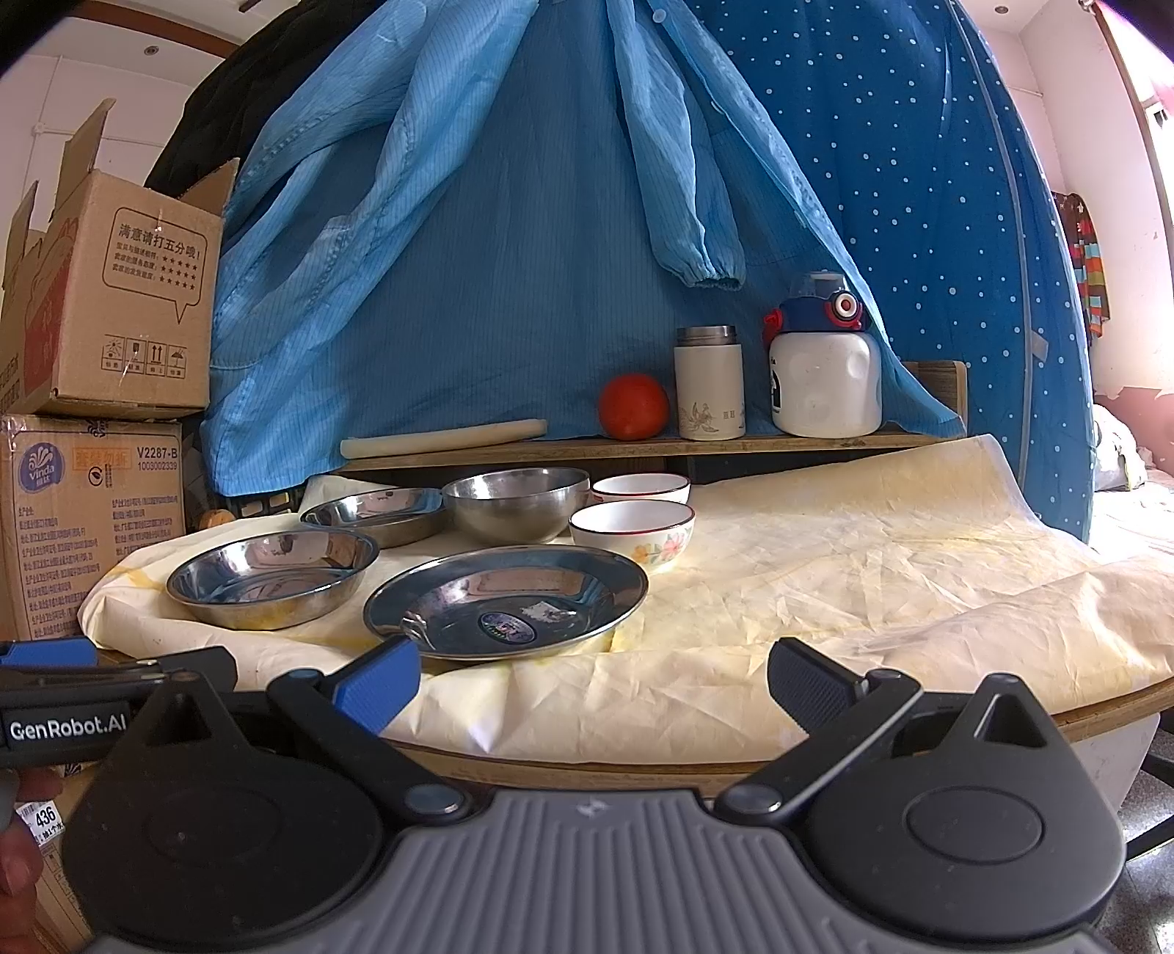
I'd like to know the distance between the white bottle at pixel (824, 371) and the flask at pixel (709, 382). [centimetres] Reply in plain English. The distance from the white bottle at pixel (824, 371) to the flask at pixel (709, 382) is 11.0 cm.
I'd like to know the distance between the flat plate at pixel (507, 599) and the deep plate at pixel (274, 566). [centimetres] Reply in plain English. The distance from the flat plate at pixel (507, 599) to the deep plate at pixel (274, 566) is 20.3 cm.
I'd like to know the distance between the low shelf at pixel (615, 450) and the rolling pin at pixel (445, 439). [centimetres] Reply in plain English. The distance from the low shelf at pixel (615, 450) to the rolling pin at pixel (445, 439) is 18.9 cm.
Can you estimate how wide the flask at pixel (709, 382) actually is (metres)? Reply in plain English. The flask at pixel (709, 382) has a width of 0.066 m.
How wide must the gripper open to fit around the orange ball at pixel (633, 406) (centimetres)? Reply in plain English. The estimated width of the orange ball at pixel (633, 406) is 7.2 cm.
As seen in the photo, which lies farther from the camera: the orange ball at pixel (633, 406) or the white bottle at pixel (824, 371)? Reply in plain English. Checking the orange ball at pixel (633, 406) against the white bottle at pixel (824, 371), the farther from the camera turns out to be the orange ball.
